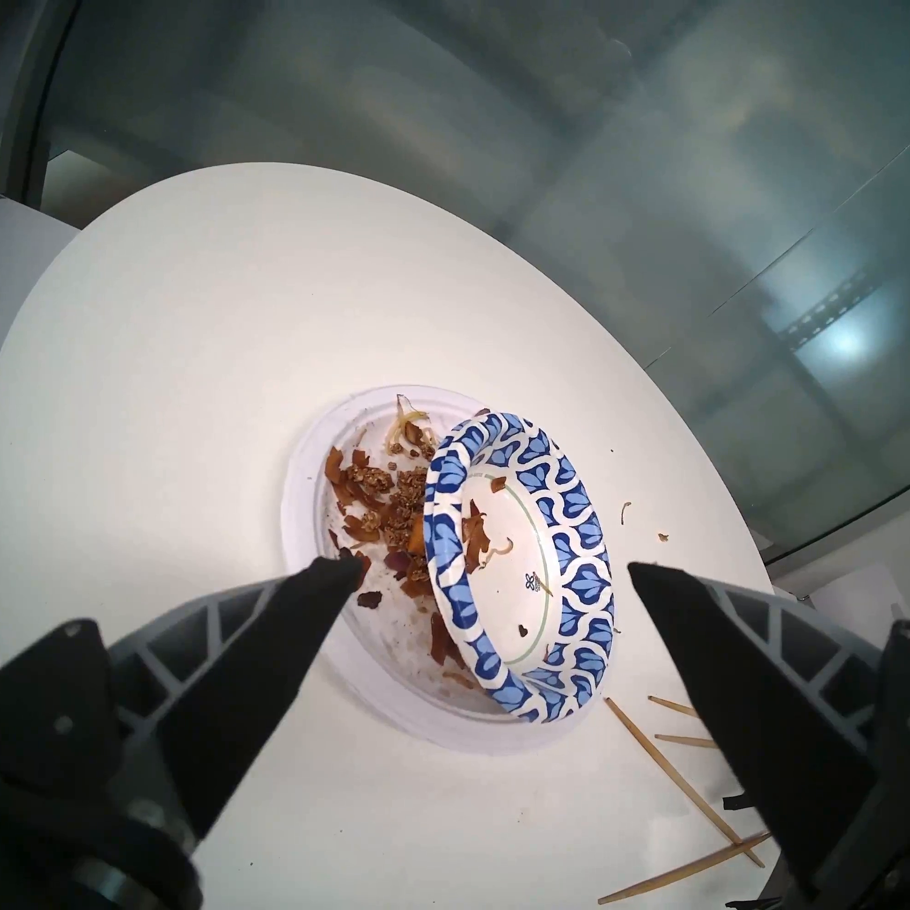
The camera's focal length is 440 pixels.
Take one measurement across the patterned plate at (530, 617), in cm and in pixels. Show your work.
Actual span ≈ 17.0 cm
Edges: (489, 413), (550, 721)
Span in pixels = √((550 − 489)² + (721 − 413)²) = 314 px
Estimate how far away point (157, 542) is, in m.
0.191
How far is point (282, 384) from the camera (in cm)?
29.0
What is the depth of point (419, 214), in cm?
59.7
